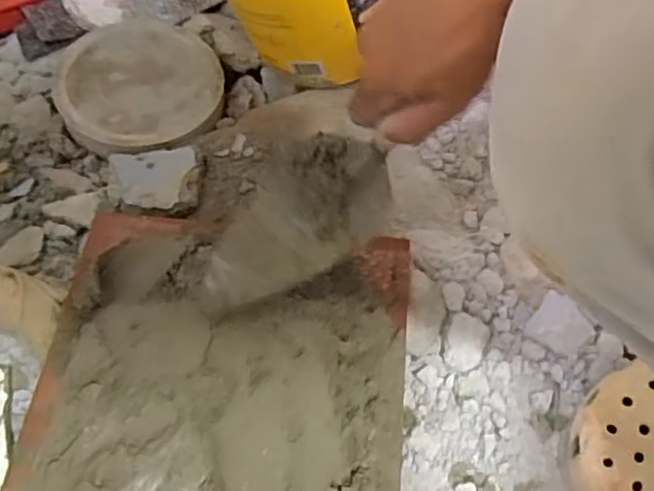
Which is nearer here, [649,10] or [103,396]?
[649,10]

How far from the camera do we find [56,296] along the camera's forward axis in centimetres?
54.3

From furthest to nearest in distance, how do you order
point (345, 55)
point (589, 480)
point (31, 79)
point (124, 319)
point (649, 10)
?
1. point (31, 79)
2. point (345, 55)
3. point (124, 319)
4. point (589, 480)
5. point (649, 10)

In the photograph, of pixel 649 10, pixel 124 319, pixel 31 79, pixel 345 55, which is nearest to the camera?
pixel 649 10

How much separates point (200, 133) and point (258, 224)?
7.66 inches

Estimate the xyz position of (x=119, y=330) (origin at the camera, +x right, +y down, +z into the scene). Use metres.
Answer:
(-0.144, 0.060, 0.502)

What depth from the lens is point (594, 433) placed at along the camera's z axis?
17.74 inches

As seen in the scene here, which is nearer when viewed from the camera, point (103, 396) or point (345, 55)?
point (103, 396)

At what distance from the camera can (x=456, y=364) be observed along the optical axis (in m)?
0.513

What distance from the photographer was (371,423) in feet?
1.488

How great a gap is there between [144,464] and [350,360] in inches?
5.76

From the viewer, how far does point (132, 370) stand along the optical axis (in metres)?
0.487

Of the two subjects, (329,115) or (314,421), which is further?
(329,115)

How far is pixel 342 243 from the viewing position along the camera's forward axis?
1.571ft

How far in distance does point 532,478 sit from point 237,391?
0.218 meters

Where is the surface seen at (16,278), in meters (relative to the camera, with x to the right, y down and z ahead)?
(-0.234, 0.025, 0.553)

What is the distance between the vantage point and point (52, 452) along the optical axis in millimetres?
461

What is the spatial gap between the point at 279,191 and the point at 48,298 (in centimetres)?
19.3

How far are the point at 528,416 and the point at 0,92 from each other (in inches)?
23.44

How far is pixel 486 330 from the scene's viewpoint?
525 mm

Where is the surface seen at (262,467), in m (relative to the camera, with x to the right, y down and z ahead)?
(-0.040, 0.145, 0.455)

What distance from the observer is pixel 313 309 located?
0.495 meters

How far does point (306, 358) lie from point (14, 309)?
8.83 inches
